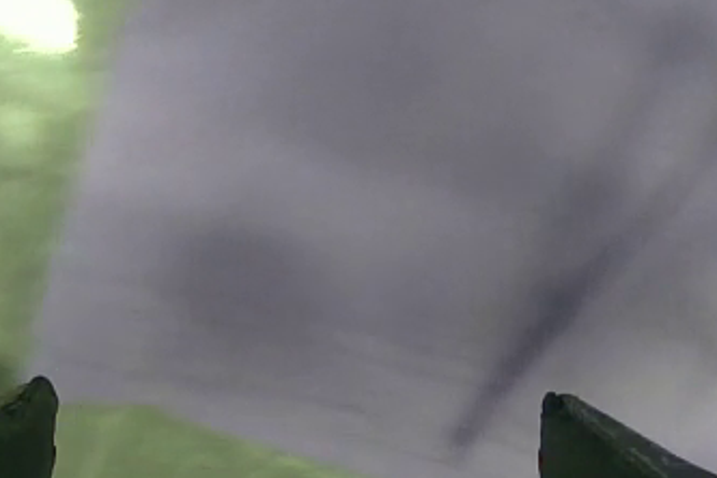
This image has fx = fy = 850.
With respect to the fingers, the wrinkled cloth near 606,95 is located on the right.
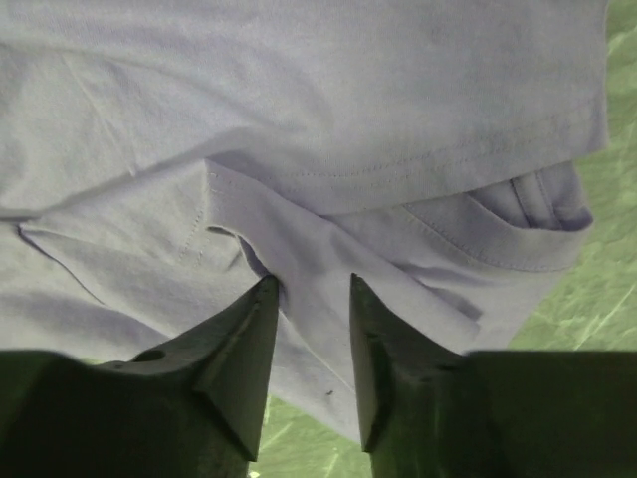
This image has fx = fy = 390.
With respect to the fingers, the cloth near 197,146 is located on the left.
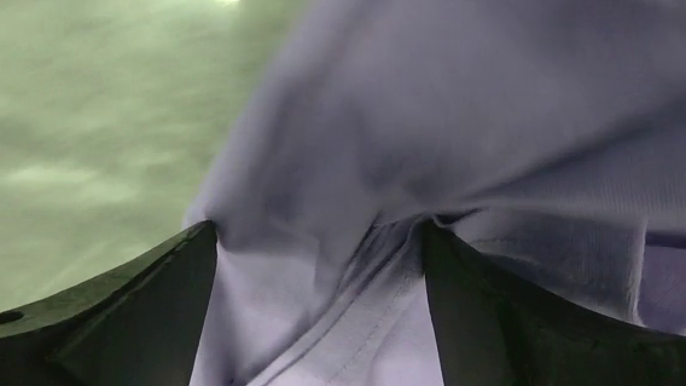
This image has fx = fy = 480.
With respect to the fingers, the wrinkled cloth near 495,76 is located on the right.
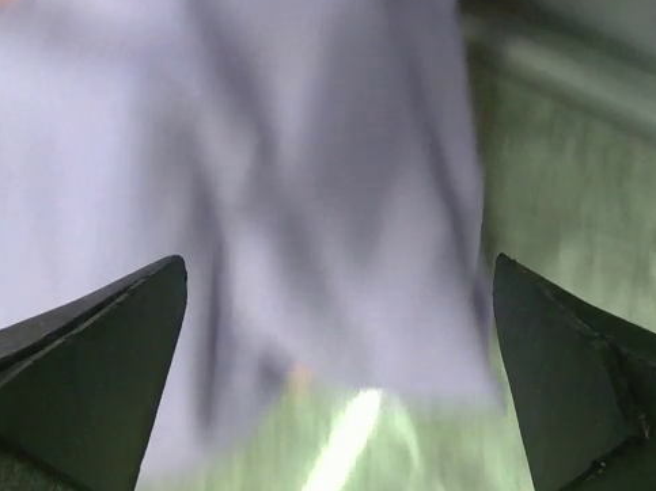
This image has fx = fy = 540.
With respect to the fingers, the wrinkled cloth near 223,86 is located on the left.
